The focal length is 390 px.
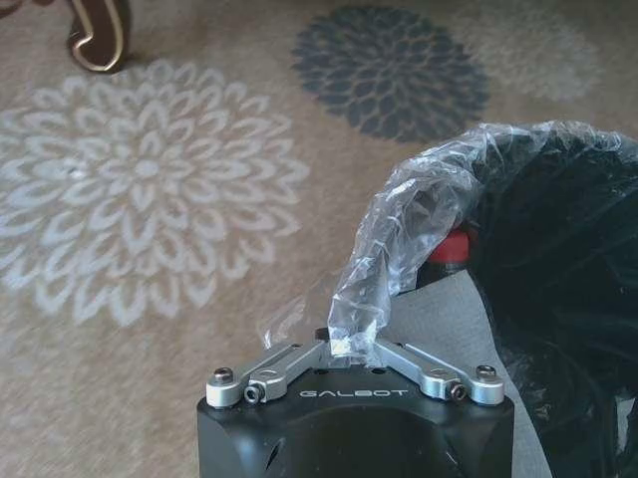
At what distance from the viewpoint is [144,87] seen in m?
0.614

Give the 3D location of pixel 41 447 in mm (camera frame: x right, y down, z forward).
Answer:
(-275, 201, 384)

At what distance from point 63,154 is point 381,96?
0.505m

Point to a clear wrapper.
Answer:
(398, 239)

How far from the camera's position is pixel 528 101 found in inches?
29.35

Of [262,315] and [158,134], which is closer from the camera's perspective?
[262,315]

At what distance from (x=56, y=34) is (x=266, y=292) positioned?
561 millimetres

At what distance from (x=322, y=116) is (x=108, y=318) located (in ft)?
1.421

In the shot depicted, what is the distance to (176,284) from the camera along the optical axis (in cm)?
48.0

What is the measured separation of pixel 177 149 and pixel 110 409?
352mm

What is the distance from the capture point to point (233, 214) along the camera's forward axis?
0.536 meters

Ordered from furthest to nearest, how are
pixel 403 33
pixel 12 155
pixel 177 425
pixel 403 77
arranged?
1. pixel 403 33
2. pixel 403 77
3. pixel 12 155
4. pixel 177 425

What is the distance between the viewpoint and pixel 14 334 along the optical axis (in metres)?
0.426

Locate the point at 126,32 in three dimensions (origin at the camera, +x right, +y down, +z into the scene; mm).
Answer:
(-286, -312, 571)

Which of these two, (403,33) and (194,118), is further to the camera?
(403,33)

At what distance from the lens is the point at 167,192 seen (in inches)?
21.08

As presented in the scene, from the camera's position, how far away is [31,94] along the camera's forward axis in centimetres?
57.4

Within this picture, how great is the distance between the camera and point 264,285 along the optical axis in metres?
0.497
